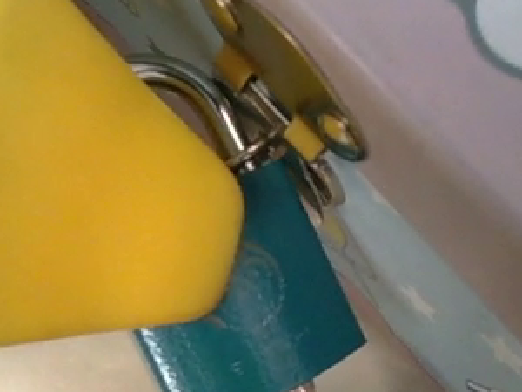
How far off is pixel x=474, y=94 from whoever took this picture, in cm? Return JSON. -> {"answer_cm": 5.4}
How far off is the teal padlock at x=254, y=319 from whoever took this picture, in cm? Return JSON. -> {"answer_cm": 8.1}
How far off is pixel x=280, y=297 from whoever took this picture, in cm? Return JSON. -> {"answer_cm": 8.3}
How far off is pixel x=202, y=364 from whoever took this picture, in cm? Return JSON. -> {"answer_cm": 8.0}
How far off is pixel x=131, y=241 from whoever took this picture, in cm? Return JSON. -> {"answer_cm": 6.1}
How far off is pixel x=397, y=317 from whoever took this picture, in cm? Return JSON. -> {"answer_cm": 10.8}
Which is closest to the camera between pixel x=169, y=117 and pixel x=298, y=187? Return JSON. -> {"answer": "pixel x=169, y=117"}
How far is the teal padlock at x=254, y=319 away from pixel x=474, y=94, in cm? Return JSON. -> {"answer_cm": 3.9}
